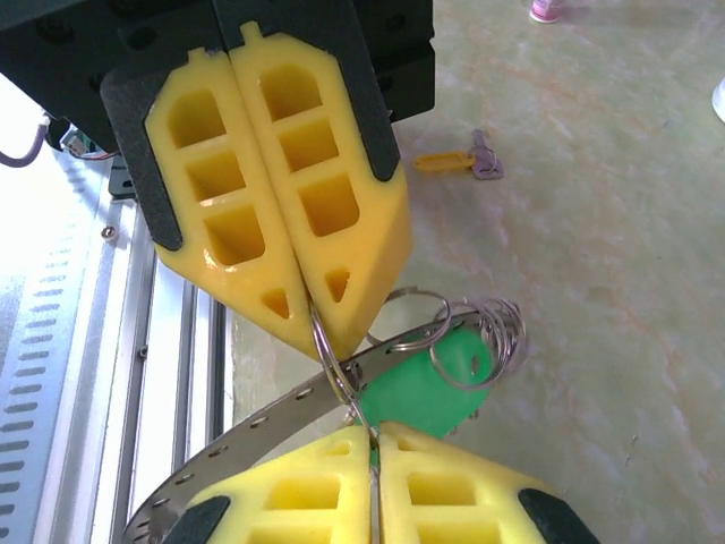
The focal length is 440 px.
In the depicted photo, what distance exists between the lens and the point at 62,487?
240mm

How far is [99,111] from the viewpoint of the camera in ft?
0.365

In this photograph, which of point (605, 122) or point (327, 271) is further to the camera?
point (605, 122)

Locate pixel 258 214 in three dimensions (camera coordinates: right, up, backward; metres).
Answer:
(-0.020, 0.011, -0.085)

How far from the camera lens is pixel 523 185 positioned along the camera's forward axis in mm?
334

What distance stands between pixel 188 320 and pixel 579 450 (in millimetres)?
249

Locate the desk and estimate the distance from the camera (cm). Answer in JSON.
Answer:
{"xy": [589, 227], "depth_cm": 31.5}

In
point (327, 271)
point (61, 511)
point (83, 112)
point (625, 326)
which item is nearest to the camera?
point (327, 271)

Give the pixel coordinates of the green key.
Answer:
(436, 385)

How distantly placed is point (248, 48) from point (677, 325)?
304mm

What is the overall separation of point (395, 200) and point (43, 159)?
390 millimetres

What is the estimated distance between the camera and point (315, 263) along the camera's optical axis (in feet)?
0.277

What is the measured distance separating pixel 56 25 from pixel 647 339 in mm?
318

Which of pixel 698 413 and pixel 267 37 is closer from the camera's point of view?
pixel 267 37

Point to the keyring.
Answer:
(327, 353)

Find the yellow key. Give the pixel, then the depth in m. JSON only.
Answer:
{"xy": [444, 162], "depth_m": 0.342}

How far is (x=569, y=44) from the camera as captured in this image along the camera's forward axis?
0.414 metres

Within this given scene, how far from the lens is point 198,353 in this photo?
27.7cm

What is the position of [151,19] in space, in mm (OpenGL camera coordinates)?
(-45, 53, -92)

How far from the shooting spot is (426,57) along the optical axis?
12.8cm

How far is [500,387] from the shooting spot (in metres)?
0.262
